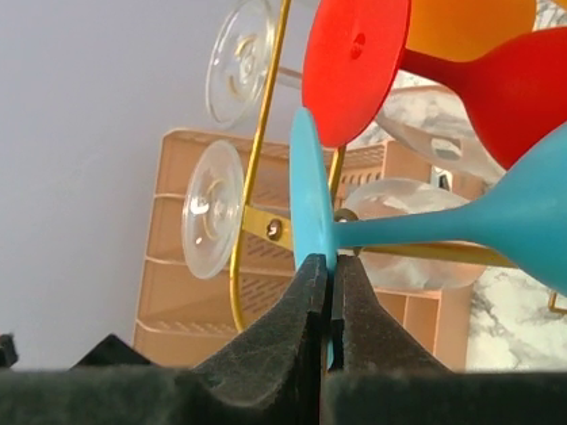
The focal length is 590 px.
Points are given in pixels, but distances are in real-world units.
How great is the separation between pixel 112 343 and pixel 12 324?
389mm

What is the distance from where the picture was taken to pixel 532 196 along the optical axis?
15.4 cm

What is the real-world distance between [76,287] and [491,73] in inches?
27.91

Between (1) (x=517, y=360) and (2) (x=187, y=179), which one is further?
(2) (x=187, y=179)

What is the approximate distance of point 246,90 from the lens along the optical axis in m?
0.289

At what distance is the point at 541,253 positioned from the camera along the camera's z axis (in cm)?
15.4

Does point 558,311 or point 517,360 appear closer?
point 558,311

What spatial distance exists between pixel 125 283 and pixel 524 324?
1.768ft

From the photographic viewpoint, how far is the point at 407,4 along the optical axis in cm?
17.5

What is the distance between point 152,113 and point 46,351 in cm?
34.7

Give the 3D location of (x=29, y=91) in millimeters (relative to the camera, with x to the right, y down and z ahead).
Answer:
(-328, -159, 807)

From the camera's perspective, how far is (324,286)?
0.401 ft

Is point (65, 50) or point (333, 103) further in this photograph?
point (65, 50)

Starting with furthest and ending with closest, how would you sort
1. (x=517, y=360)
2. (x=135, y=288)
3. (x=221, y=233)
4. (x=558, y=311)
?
(x=135, y=288)
(x=517, y=360)
(x=558, y=311)
(x=221, y=233)

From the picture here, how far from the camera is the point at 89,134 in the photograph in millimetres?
833

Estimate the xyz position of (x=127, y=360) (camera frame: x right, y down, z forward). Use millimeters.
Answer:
(-114, 110, 460)

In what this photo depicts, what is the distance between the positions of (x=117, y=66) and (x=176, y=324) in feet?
1.201

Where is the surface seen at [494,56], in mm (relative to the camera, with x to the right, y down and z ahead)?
(86, -64, 229)

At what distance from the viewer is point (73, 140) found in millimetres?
825

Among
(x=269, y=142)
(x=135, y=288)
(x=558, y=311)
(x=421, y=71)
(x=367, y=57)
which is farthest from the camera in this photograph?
(x=135, y=288)

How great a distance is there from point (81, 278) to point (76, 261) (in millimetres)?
23

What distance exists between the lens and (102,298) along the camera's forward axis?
83.2 centimetres

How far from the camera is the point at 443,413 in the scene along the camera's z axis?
0.032 metres
